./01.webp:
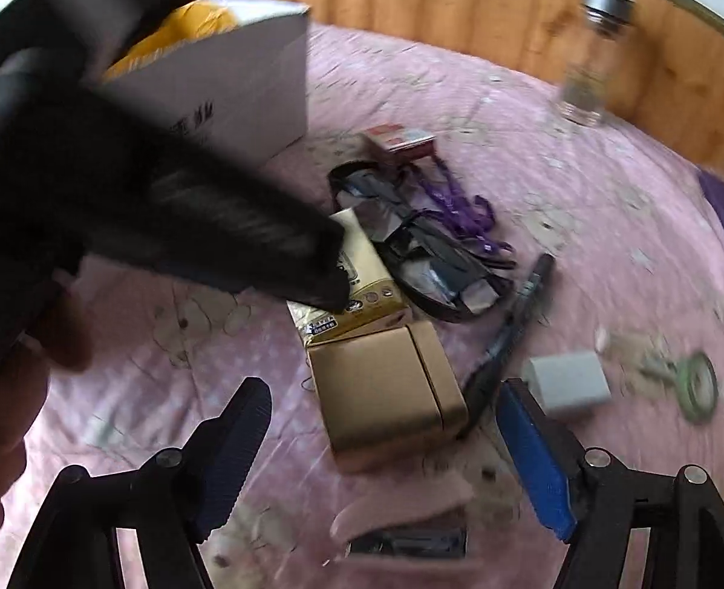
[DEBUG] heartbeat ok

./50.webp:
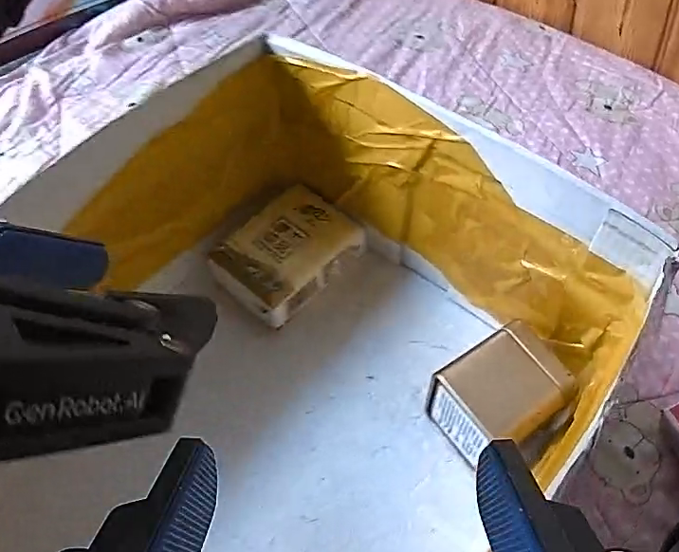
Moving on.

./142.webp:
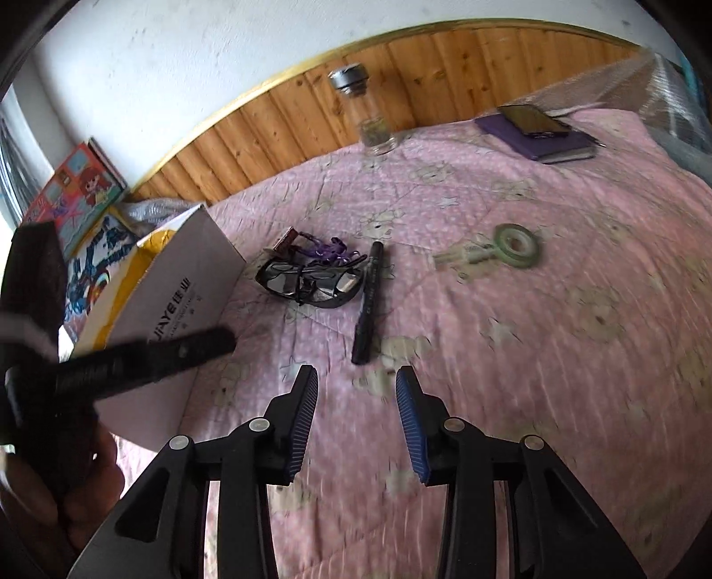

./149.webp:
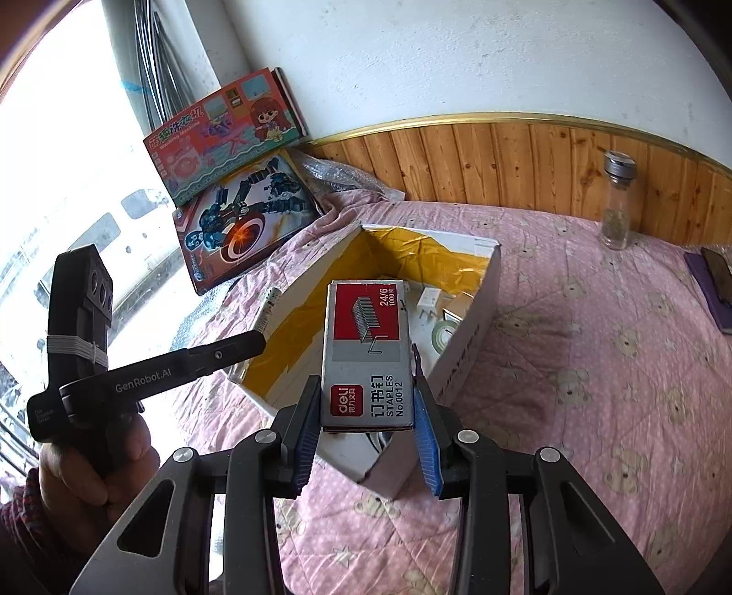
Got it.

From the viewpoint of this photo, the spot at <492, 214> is 57.5cm away.
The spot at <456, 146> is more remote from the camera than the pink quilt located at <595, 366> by 29.7cm.
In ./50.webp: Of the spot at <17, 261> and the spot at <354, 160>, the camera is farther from the spot at <354, 160>.
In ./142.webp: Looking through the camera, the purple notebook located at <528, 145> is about 29.6cm away.
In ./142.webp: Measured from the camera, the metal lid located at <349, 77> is 35.0cm away.
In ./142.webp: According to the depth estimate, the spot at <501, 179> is 29.0cm from the camera.
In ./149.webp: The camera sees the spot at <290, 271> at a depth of 65.3cm.
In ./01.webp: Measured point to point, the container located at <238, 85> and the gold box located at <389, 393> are 20.7cm apart.
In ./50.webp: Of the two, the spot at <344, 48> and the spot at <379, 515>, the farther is the spot at <344, 48>.
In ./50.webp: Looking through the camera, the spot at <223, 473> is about 26.7cm away.
